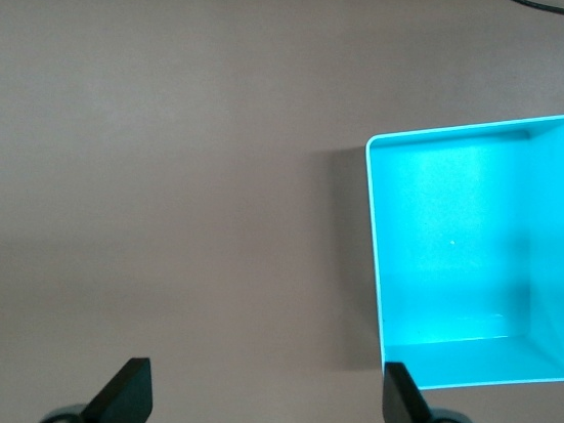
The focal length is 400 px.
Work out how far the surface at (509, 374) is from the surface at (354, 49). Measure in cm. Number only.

45.9

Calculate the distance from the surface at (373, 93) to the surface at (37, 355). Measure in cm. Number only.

62.3

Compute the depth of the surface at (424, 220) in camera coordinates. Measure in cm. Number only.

53.8

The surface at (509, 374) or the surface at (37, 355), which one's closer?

surface at (509, 374)

